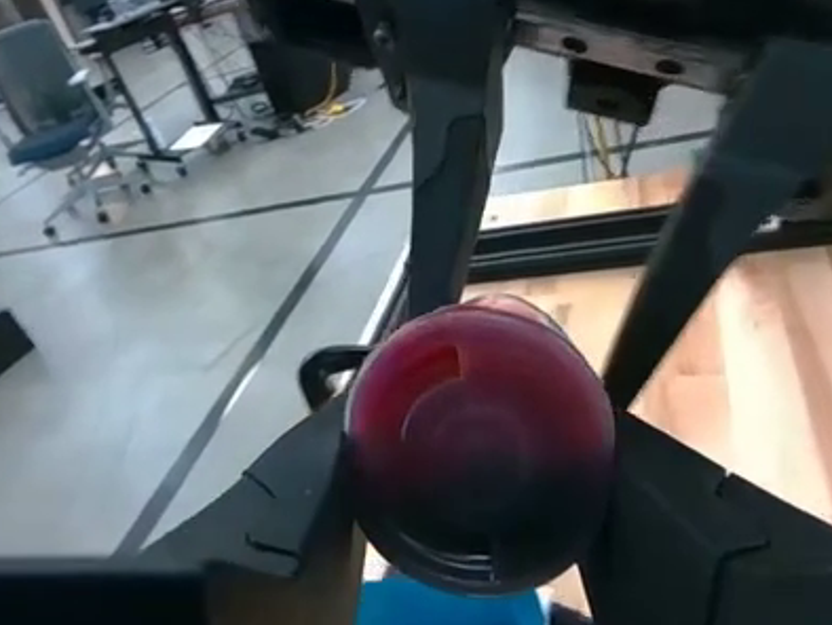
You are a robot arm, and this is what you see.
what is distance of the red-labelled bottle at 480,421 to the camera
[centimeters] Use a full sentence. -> Looking through the camera, the red-labelled bottle at 480,421 is about 8.1 centimeters away.
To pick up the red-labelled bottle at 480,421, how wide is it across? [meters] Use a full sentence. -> The physical width of the red-labelled bottle at 480,421 comes out to 0.032 meters.
